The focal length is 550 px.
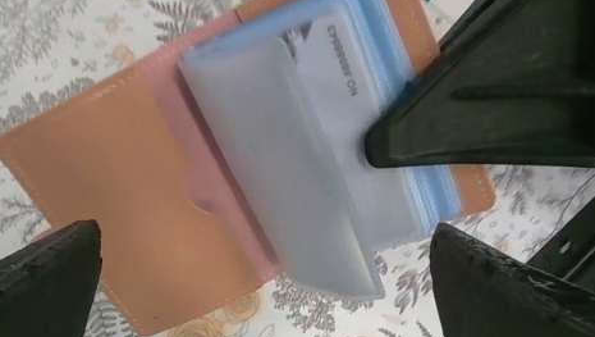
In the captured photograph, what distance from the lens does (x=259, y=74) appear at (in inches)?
7.31

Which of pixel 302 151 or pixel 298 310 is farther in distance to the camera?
pixel 298 310

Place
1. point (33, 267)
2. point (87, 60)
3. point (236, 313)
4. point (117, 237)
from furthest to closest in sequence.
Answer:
point (87, 60), point (236, 313), point (117, 237), point (33, 267)

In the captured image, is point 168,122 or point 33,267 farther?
point 168,122

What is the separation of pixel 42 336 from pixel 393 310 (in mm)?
323

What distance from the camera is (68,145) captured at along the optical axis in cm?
18.9

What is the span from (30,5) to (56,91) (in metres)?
0.079

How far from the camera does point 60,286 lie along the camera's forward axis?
0.384 feet

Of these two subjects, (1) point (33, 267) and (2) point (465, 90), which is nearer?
(1) point (33, 267)

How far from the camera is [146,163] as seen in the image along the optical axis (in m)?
0.198

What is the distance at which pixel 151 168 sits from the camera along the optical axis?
0.199 meters

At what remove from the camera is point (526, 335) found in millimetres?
94

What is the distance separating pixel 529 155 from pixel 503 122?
0.014 metres

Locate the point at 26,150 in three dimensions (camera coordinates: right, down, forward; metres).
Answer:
(-0.094, -0.006, 0.186)

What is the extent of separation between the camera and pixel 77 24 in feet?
1.414

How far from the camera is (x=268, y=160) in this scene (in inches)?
7.82

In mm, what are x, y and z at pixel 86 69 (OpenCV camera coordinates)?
(-166, -77, 422)

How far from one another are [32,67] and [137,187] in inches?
10.95

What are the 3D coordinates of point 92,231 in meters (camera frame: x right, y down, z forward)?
(-0.053, 0.016, 0.139)

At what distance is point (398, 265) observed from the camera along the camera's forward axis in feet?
1.340

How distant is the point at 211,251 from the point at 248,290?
0.96 inches

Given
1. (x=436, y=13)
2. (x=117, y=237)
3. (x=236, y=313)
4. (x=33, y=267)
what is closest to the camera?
(x=33, y=267)
